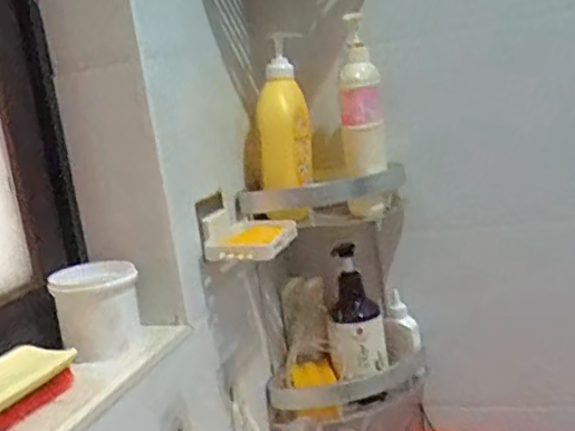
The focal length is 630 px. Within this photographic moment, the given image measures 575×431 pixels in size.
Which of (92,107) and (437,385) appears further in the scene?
(437,385)

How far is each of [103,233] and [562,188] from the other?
2.772 feet

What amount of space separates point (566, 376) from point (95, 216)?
738 mm

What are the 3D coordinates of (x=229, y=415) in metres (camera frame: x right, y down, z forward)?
(-0.072, 0.247, 0.778)

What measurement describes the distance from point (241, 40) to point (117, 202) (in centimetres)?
31.5

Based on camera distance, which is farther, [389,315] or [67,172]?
[389,315]

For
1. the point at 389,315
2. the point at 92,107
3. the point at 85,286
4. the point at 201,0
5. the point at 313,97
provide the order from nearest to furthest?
the point at 85,286, the point at 92,107, the point at 201,0, the point at 313,97, the point at 389,315

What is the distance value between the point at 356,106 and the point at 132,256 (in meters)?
0.349

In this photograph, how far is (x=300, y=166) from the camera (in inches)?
34.17

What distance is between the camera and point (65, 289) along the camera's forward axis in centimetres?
61.2

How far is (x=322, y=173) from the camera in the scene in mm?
973

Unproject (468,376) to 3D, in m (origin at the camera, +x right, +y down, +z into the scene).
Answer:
(0.284, 0.254, 1.006)

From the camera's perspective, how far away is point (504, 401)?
1.007 metres

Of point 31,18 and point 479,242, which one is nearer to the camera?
point 31,18

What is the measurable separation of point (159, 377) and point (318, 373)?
39.4 cm

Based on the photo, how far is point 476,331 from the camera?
0.986 meters

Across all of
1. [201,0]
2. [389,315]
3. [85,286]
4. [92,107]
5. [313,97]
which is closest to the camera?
[85,286]

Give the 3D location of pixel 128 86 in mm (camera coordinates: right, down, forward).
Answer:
(-169, -137, 669)

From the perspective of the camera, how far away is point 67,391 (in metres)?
0.549

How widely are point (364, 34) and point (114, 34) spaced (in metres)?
0.759

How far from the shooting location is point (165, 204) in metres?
0.702

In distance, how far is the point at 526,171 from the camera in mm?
1257

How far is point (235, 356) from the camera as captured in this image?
32.88 inches
